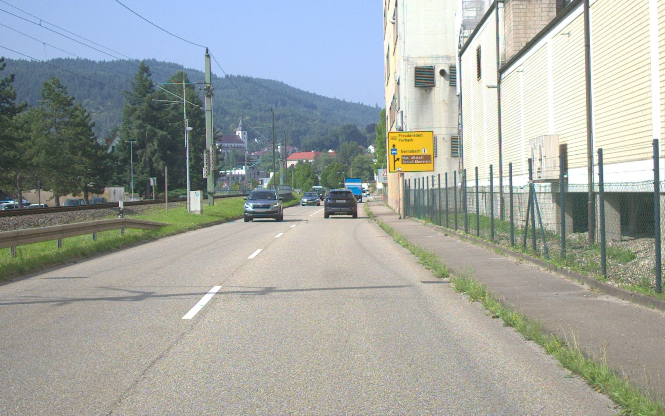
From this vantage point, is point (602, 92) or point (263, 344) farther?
point (602, 92)

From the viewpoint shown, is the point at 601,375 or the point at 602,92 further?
the point at 602,92

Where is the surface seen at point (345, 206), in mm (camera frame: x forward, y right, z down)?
(65690, 850, 135)

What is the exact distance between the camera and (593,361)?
9.75 m

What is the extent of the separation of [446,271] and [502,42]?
1981cm

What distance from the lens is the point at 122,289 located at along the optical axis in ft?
59.2

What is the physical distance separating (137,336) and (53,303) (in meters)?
3.80

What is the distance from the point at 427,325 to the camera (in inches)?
534

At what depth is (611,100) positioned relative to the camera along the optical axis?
2178cm

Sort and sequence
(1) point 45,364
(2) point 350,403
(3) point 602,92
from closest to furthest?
1. (2) point 350,403
2. (1) point 45,364
3. (3) point 602,92

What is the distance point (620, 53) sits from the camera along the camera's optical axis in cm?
2086

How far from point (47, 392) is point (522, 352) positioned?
4563 millimetres

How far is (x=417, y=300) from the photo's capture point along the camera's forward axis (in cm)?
1644

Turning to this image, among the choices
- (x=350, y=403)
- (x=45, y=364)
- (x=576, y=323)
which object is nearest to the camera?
(x=350, y=403)

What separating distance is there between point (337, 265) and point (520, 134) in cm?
1346

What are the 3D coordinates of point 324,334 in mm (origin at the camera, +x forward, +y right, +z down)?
(12673, -68, 1387)

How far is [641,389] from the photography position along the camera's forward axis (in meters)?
8.18

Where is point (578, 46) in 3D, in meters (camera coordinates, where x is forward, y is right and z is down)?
(25.00, 5.23, -3.30)

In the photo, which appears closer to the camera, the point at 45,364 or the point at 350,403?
the point at 350,403

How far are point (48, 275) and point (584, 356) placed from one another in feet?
44.1

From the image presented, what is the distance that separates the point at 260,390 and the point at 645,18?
471 inches

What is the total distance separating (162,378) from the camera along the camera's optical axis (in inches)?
382

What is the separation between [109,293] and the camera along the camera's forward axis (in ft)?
57.9
